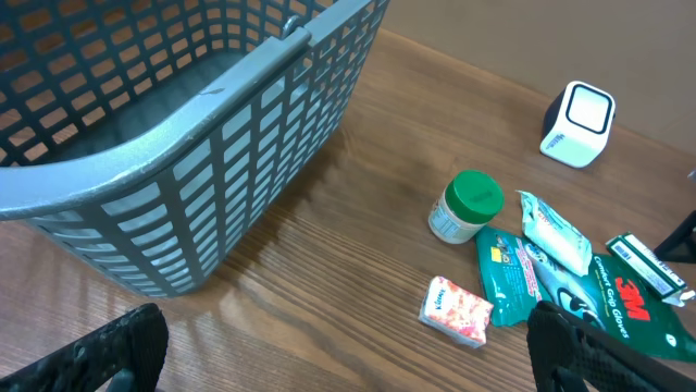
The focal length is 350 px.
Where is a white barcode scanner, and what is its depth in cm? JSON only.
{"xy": [579, 118], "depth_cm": 58.1}
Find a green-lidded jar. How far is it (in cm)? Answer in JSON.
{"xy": [470, 203], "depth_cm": 41.1}
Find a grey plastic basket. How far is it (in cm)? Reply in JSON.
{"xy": [156, 130], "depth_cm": 14.4}
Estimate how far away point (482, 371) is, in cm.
39.0
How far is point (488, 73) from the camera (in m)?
0.721
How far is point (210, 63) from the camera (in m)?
0.541
